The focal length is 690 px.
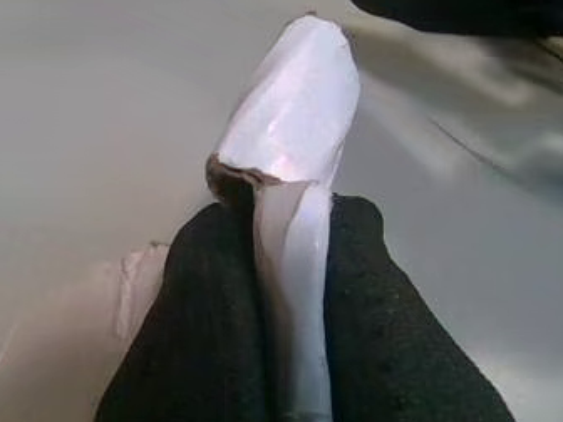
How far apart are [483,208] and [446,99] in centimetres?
4.8

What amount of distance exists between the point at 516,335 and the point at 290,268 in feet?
0.351

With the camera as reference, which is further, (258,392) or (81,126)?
(81,126)

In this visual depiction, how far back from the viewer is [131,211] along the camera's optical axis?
17.4 centimetres

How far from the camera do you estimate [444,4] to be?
0.199m

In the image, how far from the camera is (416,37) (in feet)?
0.814

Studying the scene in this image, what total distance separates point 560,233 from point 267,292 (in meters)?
0.138

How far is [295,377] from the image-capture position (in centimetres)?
6.5

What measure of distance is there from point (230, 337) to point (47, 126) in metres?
0.150

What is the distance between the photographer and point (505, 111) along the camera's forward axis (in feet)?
0.730

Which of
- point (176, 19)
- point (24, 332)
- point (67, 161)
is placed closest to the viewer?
point (24, 332)

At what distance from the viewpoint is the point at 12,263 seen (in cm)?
15.8

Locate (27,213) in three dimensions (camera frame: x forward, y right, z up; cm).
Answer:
(17.0, -6.5, -0.1)

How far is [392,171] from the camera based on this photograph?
19.7 cm

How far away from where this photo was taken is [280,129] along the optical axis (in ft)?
0.299

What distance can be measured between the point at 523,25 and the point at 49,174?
136mm

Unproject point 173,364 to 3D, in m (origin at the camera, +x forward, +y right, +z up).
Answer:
(0.063, -0.010, -0.014)

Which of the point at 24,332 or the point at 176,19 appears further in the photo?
the point at 176,19

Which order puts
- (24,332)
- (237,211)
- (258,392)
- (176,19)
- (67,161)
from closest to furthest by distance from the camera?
(258,392), (237,211), (24,332), (67,161), (176,19)

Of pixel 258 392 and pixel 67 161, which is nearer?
pixel 258 392

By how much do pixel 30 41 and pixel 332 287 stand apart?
18.9 cm

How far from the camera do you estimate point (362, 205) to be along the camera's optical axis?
8.4cm

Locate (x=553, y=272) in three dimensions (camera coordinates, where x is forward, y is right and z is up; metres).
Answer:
(0.176, 0.067, -0.015)
